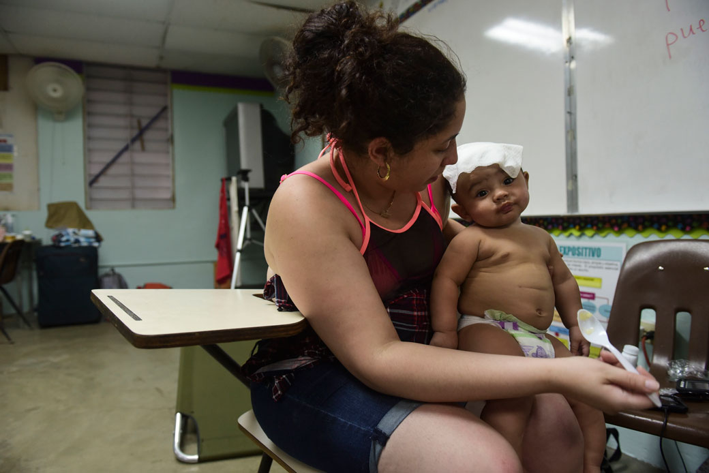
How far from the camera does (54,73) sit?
175 inches

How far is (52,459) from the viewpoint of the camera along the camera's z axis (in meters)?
1.83

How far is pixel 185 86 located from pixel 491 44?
13.7 feet

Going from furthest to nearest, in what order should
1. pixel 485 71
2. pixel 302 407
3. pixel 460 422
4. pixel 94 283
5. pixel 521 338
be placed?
pixel 94 283
pixel 485 71
pixel 521 338
pixel 302 407
pixel 460 422

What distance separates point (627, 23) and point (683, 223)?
695 mm

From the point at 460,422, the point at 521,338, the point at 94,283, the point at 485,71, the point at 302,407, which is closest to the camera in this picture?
the point at 460,422

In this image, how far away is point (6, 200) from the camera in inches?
182

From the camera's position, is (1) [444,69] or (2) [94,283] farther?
(2) [94,283]

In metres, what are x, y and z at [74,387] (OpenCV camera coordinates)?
(-1.65, 0.89, 2.63)

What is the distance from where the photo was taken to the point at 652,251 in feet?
4.34

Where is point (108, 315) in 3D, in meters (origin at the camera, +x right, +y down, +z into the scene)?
(-0.41, 0.13, 0.75)

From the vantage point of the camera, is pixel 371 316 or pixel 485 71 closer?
pixel 371 316

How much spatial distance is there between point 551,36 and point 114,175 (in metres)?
4.78

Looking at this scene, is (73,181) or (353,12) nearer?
(353,12)

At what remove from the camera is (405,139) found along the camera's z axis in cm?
81

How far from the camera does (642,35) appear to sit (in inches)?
57.7

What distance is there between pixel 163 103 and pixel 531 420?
542 cm

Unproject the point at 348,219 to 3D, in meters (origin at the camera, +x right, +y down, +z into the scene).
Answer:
(-0.01, -0.03, 0.84)

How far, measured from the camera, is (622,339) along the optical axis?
1.33 m

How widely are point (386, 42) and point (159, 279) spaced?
5018mm

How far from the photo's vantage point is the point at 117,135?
5.04 meters

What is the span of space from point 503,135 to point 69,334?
397 cm

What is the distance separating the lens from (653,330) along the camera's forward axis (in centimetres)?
144
